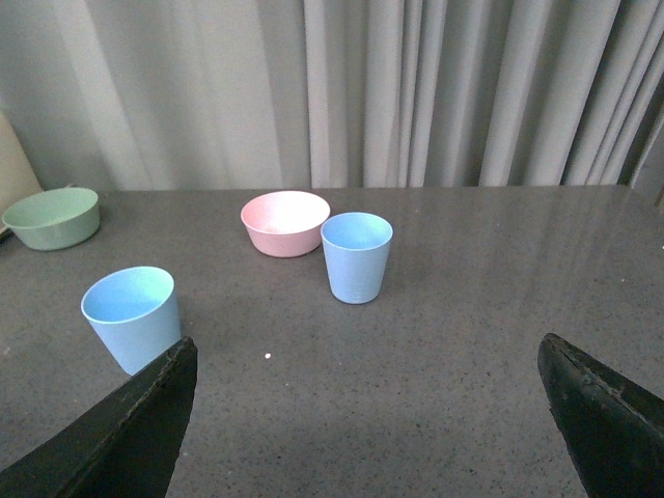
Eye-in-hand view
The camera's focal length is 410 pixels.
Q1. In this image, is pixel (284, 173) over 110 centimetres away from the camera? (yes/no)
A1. no

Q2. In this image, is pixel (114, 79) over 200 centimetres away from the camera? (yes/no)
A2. no

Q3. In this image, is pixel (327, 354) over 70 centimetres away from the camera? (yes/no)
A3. no

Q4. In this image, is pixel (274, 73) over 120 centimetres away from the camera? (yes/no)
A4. no

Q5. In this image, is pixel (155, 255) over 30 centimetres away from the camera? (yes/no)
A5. yes

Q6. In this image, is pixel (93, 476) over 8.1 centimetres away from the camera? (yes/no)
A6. no

